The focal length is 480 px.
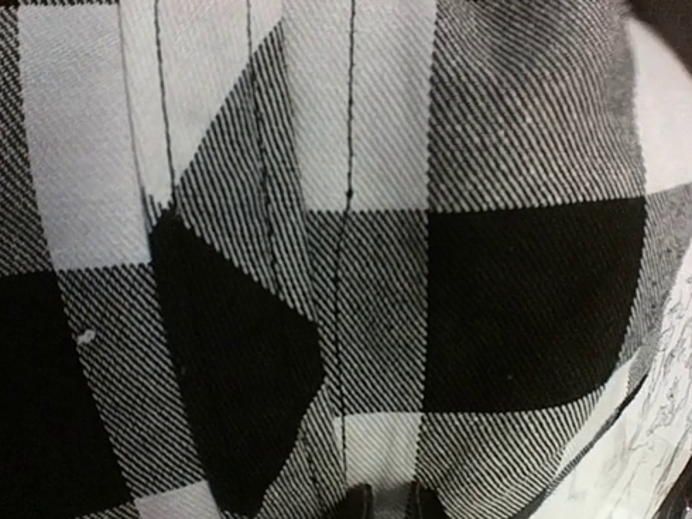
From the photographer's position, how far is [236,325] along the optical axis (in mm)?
82

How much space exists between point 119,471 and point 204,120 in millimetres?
62

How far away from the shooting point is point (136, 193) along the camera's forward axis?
69mm

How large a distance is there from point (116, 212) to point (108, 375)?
0.088 ft

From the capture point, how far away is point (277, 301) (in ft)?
0.287

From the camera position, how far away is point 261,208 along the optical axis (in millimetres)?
83

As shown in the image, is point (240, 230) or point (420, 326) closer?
point (240, 230)

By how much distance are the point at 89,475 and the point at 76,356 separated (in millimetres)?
22

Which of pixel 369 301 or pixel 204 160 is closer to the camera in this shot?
pixel 204 160

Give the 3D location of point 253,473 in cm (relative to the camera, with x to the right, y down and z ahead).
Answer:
(-1.9, 4.2, 8.7)

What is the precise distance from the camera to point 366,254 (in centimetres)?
9.5

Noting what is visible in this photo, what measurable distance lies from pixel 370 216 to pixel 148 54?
0.051 m

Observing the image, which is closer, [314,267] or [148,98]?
[148,98]

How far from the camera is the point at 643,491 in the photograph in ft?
0.960

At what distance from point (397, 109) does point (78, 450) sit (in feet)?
0.283

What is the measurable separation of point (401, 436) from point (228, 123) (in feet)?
0.259

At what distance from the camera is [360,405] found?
102 mm

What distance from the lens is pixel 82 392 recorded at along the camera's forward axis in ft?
0.227

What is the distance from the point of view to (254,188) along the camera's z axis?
0.081m

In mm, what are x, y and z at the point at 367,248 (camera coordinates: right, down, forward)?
(4, -2, 95)

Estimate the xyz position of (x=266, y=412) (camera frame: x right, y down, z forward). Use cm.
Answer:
(-1.6, 2.9, 8.8)
